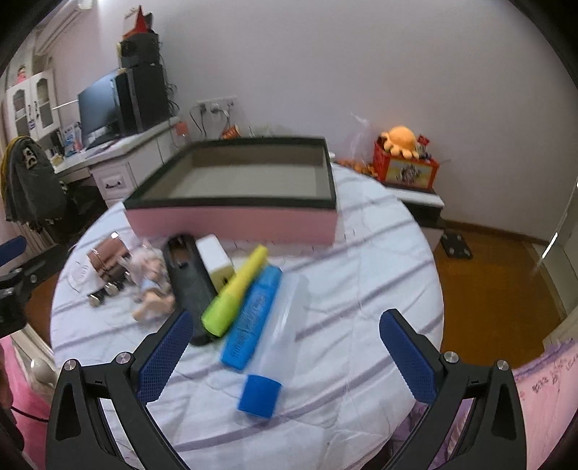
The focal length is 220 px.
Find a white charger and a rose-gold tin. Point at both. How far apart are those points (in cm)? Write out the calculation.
White charger: pixel (215, 262), depth ≈ 19.3 cm
Rose-gold tin: pixel (108, 262), depth ≈ 20.5 cm
Offset across the image ≈ 15.0 cm
Depth offset = 20.5 - 19.3 = 1.2 cm
Total distance = √(offset across the image² + depth offset²) = √(15.0² + 1.2²) = 15.0 cm
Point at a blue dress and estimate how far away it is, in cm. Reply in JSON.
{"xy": [151, 285], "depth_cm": 17.8}
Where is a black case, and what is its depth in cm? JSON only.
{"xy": [188, 281], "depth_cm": 20.6}
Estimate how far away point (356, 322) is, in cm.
18.0
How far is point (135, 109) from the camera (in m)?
0.743
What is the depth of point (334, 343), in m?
0.168
